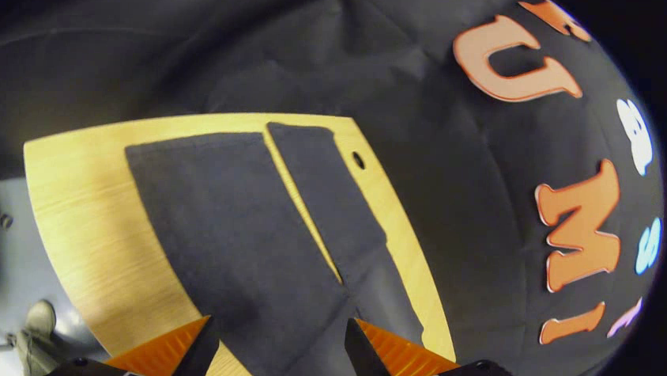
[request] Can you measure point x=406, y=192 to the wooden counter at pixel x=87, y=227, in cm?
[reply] Straight line: 84 centimeters.
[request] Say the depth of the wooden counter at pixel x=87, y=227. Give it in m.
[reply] Depth: 0.14 meters.
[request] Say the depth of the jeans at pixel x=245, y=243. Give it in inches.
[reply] Roughly 11 inches.
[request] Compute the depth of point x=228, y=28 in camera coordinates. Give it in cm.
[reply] Maybe 52 centimeters.
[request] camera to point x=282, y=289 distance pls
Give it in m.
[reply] I'd estimate 0.29 meters.
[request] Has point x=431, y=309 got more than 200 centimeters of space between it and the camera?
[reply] no
